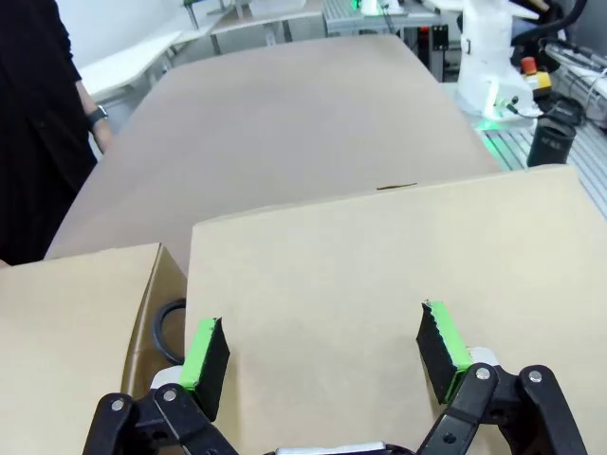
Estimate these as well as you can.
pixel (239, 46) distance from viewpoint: 181 cm
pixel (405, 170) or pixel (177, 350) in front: Pixel (177, 350)
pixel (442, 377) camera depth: 11 cm
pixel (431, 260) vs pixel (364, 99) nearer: Pixel (431, 260)
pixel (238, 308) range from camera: 16 cm
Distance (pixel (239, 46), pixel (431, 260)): 203 cm
